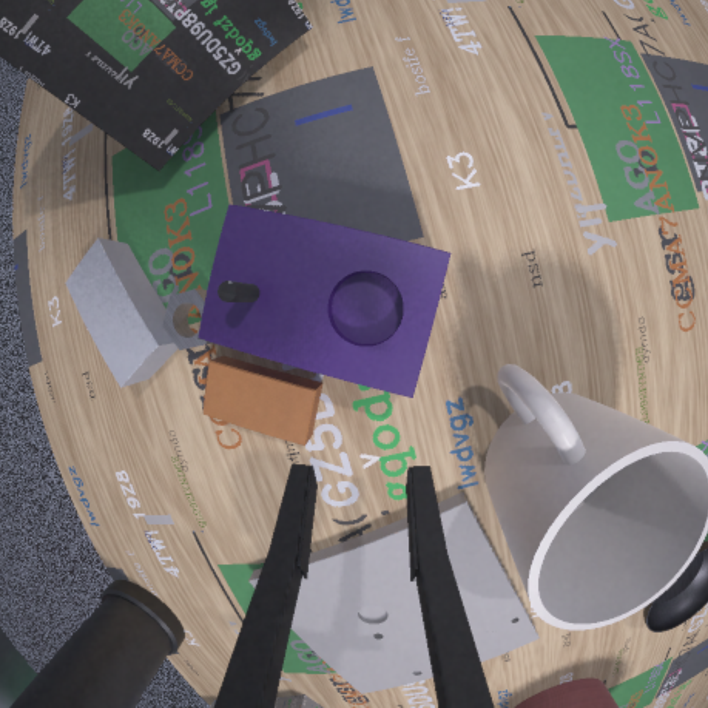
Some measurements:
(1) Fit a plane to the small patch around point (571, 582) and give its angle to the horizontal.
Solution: 89°
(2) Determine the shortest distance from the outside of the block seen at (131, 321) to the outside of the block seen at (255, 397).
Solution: 1.1 inches
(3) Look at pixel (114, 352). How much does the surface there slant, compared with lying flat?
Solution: 0°
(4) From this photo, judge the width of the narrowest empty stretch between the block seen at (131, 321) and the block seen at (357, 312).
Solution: 1.5 inches
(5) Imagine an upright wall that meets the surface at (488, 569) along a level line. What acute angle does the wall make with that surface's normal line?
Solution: 0°
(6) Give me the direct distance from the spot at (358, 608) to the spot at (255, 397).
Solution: 6.5 inches
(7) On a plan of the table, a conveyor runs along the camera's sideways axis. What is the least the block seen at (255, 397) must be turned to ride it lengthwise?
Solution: 13°
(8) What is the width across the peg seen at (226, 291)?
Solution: 0.3 inches
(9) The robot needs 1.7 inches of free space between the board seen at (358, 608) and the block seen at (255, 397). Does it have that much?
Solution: yes
